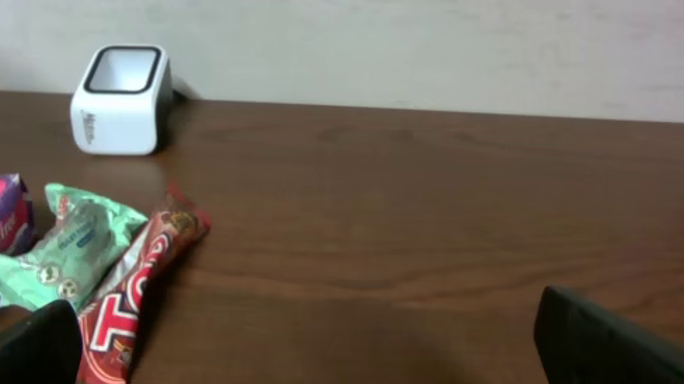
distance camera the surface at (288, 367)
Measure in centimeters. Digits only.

27.6

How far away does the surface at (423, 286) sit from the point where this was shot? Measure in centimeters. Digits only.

34.2

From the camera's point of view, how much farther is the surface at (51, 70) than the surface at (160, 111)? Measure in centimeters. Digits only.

10.7

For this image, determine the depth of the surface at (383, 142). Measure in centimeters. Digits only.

53.1

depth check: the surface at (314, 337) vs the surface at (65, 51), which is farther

surface at (65, 51)

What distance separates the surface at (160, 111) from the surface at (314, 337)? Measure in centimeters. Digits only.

30.2

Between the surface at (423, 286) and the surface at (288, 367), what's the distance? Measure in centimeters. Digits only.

11.9

